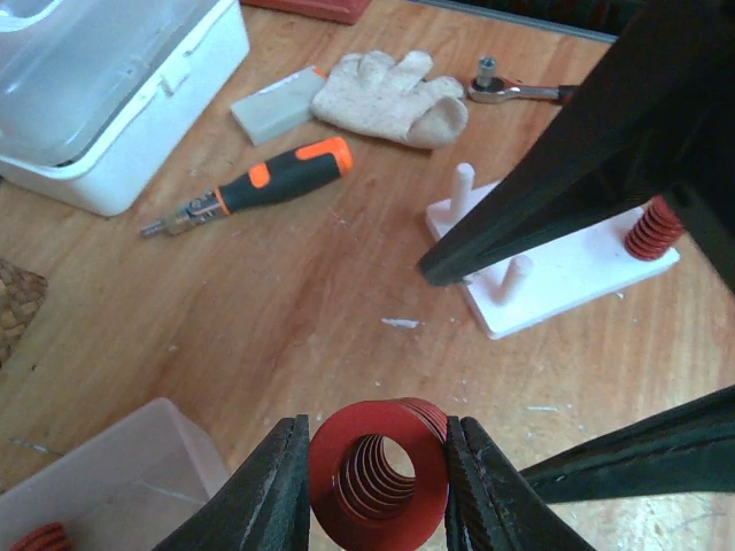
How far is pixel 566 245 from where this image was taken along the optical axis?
346mm

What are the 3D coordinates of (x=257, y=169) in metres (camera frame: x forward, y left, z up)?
(0.373, 0.098, 0.093)

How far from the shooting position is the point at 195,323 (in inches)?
13.77

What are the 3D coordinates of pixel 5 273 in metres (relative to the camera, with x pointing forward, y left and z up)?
(0.316, 0.264, 0.005)

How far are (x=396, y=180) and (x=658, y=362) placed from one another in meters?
0.25

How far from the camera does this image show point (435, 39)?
0.49m

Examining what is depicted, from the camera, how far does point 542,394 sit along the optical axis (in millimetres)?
311

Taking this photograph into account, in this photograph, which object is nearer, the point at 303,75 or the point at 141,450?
the point at 141,450

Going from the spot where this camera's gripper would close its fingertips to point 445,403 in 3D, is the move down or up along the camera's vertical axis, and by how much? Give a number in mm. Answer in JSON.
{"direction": "down", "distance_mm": 52}

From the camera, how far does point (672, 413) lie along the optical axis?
109 mm

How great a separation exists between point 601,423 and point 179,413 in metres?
0.27

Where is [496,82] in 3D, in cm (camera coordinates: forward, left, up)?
(43.4, -11.8, 19.4)

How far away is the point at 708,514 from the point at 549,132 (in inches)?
11.82

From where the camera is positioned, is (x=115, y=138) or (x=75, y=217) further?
(x=75, y=217)

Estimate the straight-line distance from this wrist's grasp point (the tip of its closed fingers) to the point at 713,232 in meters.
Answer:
0.10

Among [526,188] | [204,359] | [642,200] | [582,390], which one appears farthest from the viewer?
[204,359]

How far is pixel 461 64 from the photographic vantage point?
0.47 m

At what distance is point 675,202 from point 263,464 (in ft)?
0.44

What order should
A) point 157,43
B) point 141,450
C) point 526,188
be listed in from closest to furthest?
point 526,188 → point 141,450 → point 157,43

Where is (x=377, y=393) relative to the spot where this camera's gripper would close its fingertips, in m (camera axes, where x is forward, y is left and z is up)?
(0.223, -0.001, -0.046)

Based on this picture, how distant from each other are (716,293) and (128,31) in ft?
1.63

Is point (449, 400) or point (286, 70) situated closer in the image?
point (449, 400)

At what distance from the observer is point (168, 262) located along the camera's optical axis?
37.6 centimetres

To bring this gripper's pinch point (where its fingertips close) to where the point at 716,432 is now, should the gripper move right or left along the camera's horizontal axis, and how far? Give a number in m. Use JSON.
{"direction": "right", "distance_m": 0.060}

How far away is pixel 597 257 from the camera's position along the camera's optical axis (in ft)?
1.11

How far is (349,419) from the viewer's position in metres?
0.09

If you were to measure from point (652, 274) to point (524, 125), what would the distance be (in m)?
0.18
